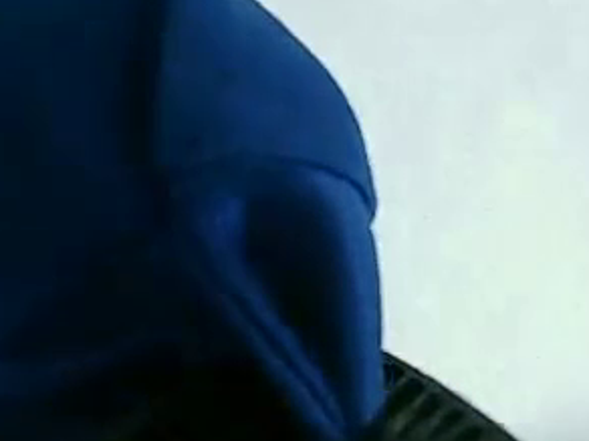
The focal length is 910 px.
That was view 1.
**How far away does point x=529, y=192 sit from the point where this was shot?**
252 mm

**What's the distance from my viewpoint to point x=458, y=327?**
246 mm

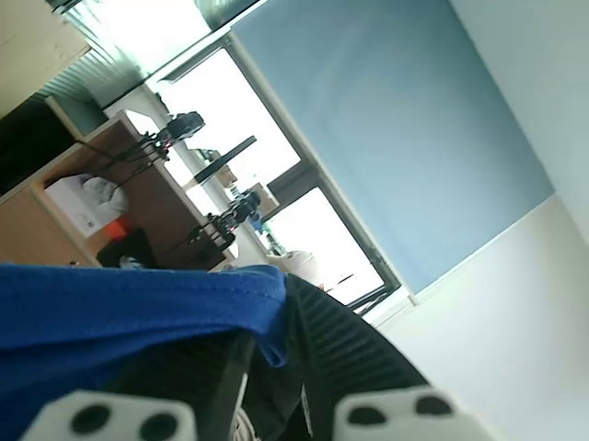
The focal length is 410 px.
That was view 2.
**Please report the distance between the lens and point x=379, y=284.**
2713 mm

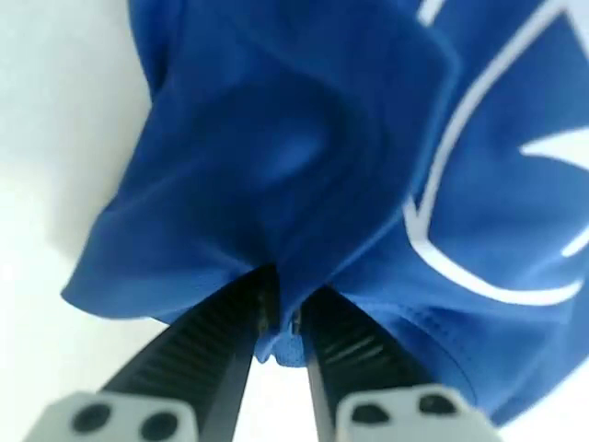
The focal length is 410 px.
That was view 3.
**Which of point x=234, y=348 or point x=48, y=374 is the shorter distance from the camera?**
point x=234, y=348

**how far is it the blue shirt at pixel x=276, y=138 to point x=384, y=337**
70 mm

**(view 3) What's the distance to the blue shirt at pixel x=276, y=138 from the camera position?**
133 mm

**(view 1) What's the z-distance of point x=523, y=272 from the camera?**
253 mm

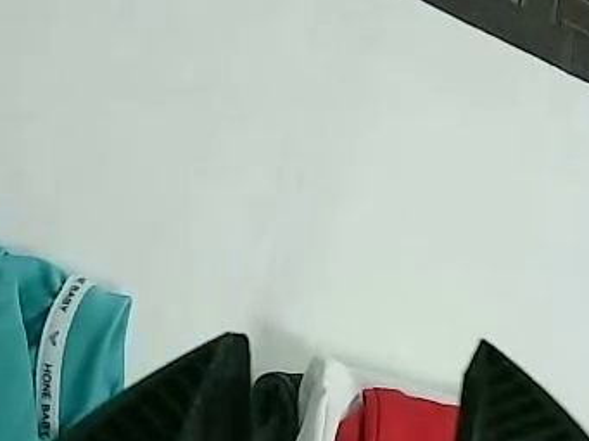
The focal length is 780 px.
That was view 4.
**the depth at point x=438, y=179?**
404 mm

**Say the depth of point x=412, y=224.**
391 mm

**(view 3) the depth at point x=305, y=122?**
132 mm

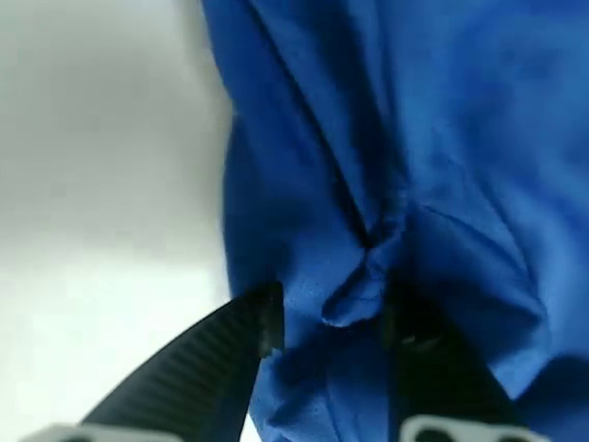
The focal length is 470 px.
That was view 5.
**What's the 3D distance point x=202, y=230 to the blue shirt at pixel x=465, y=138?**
75 mm

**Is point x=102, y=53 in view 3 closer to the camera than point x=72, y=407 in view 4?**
yes

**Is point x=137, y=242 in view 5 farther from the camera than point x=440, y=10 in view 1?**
no

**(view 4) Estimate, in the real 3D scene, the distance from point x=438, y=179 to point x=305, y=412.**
151 mm

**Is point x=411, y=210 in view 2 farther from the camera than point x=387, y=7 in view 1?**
yes

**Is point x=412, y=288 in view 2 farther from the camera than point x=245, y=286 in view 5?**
yes

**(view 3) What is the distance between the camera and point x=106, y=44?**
127 mm

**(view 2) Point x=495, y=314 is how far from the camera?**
2539 mm

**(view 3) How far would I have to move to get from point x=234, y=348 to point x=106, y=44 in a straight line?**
99 mm

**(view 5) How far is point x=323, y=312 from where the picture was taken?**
133 mm

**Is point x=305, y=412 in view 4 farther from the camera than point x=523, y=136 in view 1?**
yes

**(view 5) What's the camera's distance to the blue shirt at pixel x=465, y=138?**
116 mm

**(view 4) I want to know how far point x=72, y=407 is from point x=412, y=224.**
187 mm

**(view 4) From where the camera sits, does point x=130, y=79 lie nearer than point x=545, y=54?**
yes

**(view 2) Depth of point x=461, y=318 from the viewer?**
2538 mm

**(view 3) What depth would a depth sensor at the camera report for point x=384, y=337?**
103 mm

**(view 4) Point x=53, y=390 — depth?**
289 mm

